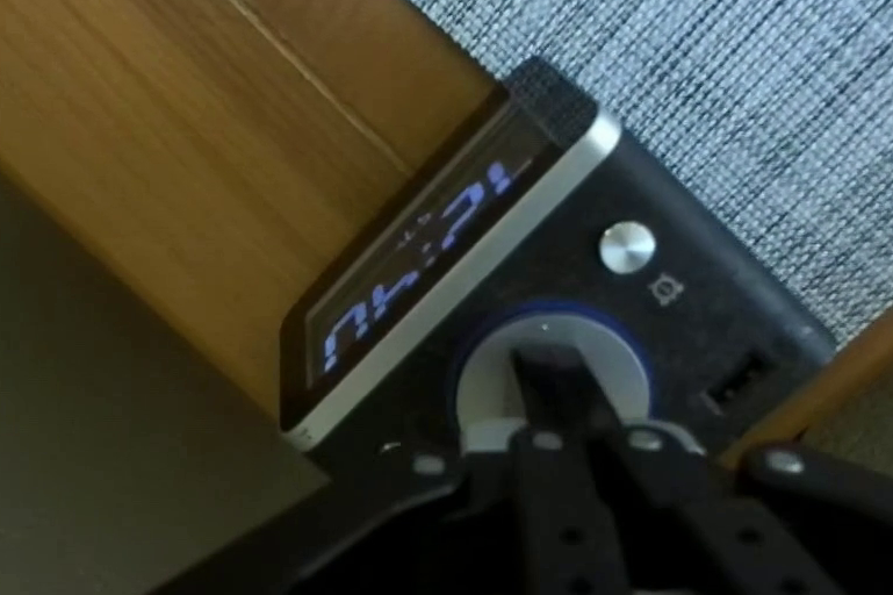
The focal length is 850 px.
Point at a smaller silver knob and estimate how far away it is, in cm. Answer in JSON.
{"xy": [626, 248], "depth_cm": 16.5}
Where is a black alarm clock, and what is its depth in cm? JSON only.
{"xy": [548, 255], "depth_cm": 16.7}
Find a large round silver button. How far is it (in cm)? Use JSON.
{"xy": [488, 375], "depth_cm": 17.2}
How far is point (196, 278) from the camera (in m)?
0.243
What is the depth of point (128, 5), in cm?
22.4
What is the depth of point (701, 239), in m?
0.166
